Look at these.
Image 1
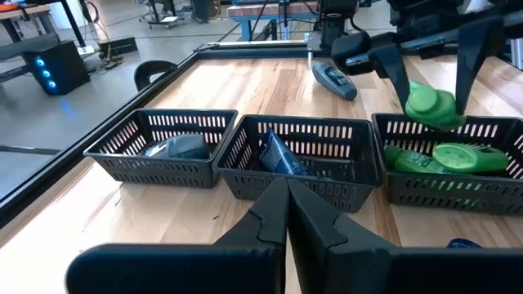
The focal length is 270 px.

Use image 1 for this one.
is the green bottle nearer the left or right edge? right
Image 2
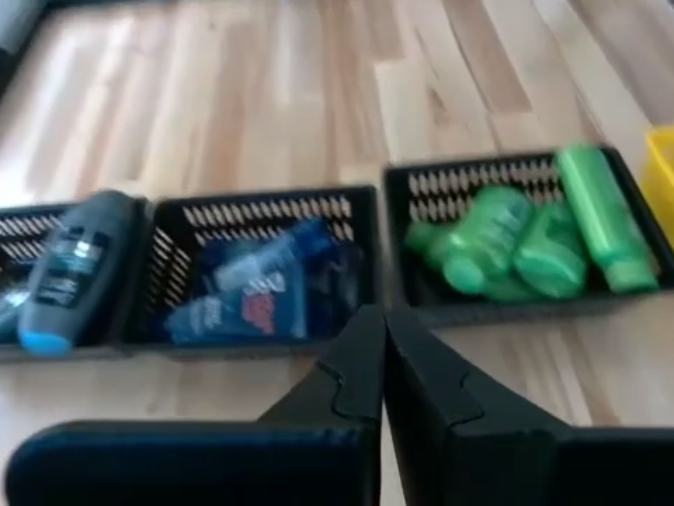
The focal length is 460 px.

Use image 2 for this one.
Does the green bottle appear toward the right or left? right
